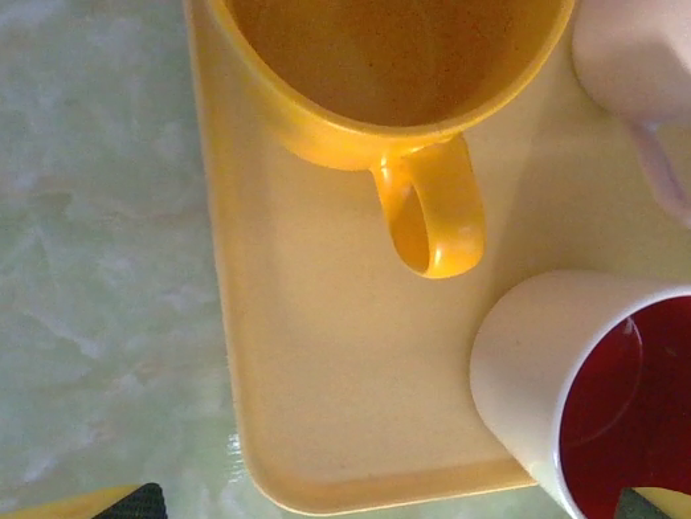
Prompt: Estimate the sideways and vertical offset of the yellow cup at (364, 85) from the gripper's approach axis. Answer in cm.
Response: Left: 1.0 centimeters, up: 5.4 centimeters

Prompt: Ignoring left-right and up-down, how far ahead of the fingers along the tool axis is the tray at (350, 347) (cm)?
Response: ~11.3 centimeters

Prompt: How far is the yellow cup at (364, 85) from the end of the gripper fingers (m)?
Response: ~0.154 meters

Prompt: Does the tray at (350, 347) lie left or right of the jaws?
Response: Left

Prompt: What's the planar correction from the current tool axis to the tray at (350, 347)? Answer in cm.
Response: Left: 1.6 centimeters, down: 4.3 centimeters

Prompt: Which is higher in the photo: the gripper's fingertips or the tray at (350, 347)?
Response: The tray at (350, 347)

